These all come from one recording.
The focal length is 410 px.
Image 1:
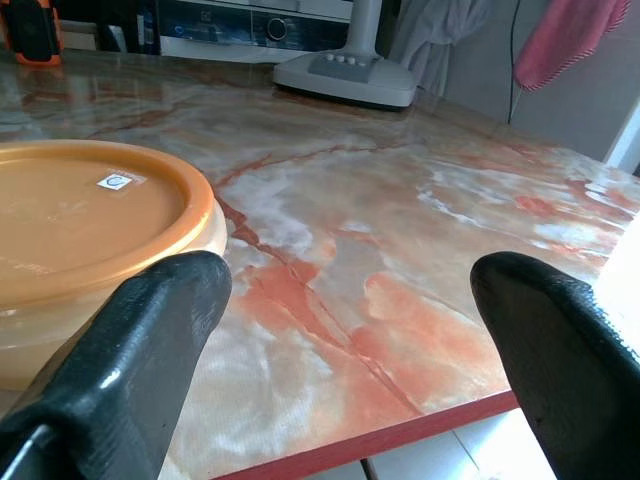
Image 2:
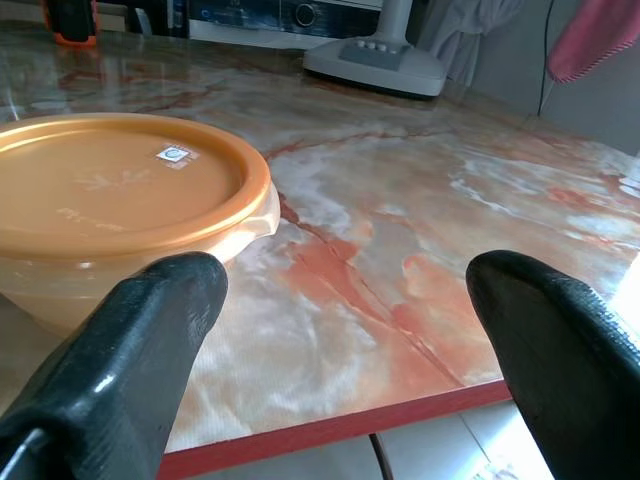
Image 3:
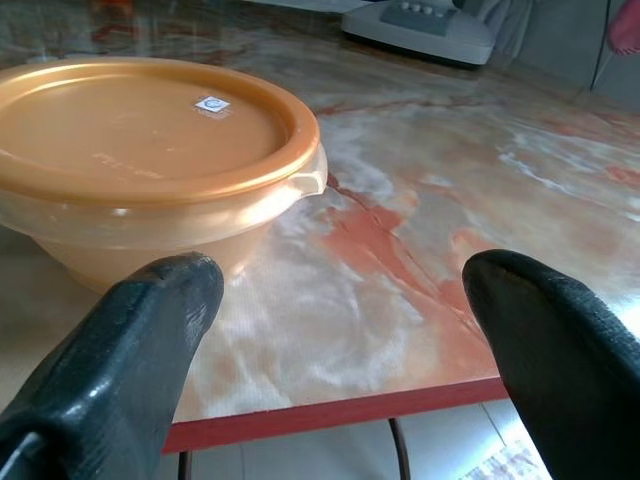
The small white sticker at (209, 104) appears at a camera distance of 7 inches.
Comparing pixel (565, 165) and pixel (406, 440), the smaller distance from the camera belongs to pixel (565, 165).
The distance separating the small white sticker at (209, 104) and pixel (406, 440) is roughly 35 inches.
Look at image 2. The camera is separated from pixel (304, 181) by 13 inches.
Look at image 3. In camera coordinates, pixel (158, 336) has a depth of 3 inches.
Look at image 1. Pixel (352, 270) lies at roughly 10 inches from the camera.
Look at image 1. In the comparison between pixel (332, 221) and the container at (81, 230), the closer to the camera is the container at (81, 230).
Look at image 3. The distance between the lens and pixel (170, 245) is 5 inches.
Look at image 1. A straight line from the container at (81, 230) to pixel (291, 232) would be 6 inches long.
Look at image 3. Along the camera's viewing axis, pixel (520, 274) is 3 inches out.
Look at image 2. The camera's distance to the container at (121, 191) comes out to 7 inches.
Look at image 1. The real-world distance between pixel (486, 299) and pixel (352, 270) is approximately 6 inches.
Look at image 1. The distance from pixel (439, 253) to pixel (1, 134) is 15 inches.
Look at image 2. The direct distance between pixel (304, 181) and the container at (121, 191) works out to 7 inches.
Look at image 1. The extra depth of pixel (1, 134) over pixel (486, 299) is 10 inches.
